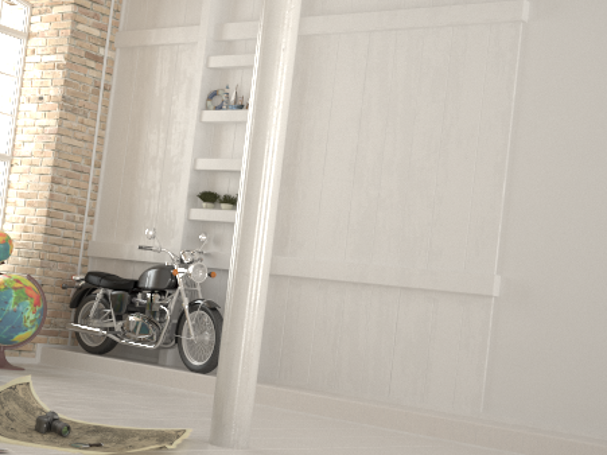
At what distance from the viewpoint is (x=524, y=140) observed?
9844mm

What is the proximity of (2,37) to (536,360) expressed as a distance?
6.36 m

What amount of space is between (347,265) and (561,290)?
1.91 meters

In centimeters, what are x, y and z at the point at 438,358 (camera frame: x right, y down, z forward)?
(109, 108, 1002)

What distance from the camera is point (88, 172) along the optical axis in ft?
40.6

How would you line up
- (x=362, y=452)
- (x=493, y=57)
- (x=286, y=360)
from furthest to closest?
(x=286, y=360) > (x=493, y=57) > (x=362, y=452)

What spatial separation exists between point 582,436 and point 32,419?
4.30 metres

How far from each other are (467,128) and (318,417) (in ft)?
8.82

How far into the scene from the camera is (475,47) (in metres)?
10.2

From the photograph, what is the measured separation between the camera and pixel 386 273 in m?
10.3

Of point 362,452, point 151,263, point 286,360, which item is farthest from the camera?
point 151,263

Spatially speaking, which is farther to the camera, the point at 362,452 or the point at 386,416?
the point at 386,416

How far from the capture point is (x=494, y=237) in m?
9.87

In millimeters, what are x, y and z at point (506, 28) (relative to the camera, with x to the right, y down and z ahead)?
(1648, -1626, 10041)

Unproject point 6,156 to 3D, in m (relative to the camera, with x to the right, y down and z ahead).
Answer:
(-3.10, -0.74, 12.30)

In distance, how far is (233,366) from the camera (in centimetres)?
699

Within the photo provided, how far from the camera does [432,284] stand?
10.1 meters

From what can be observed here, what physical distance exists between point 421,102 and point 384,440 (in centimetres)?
315

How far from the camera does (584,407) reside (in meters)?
9.29

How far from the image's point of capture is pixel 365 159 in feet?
35.0

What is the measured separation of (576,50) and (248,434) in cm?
445

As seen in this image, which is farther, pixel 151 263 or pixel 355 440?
pixel 151 263

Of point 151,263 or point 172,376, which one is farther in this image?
point 151,263
